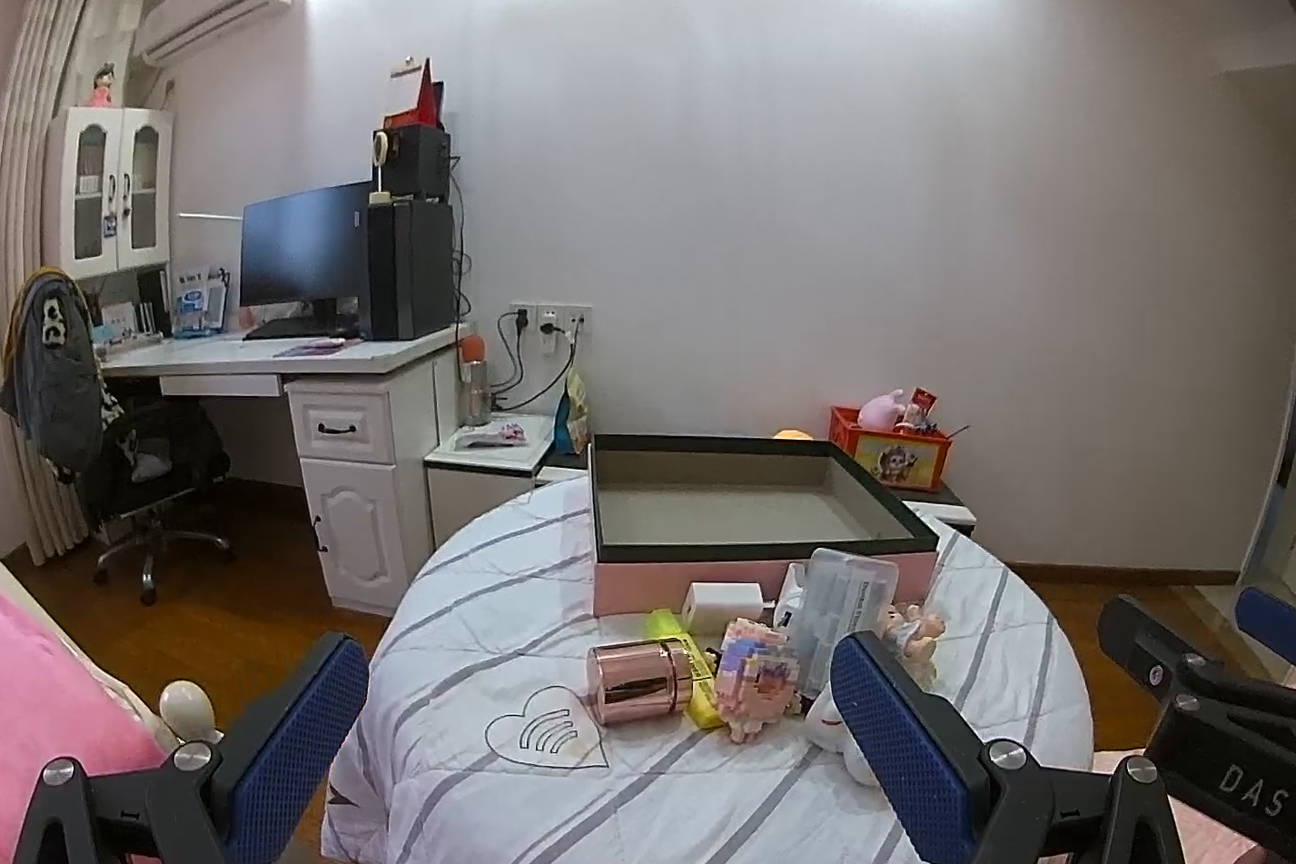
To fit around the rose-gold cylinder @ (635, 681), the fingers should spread 0.06 m.
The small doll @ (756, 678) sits 0.28 m from the camera.
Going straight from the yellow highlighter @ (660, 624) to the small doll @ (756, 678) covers 0.09 m.
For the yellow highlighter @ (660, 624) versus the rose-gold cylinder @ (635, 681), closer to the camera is the rose-gold cylinder.
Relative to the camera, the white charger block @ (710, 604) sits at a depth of 0.37 m.
